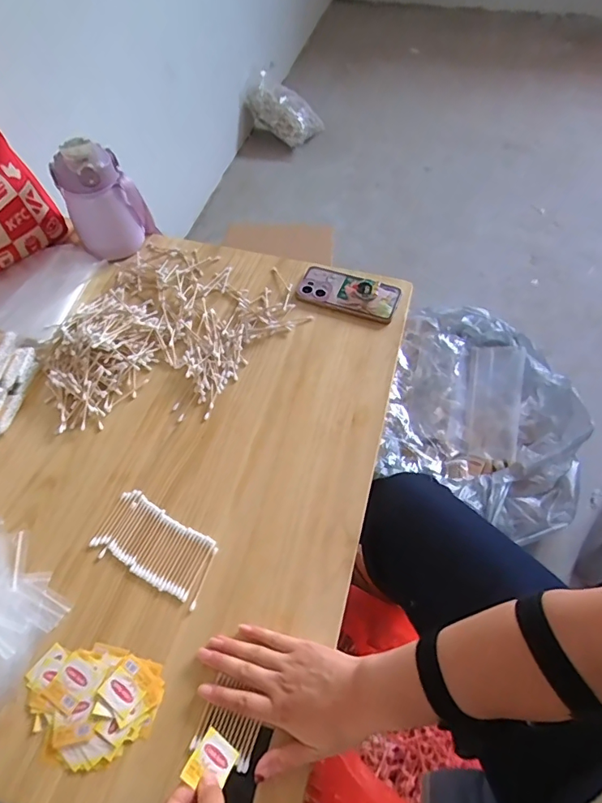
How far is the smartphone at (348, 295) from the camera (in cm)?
75.0
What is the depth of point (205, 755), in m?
0.414
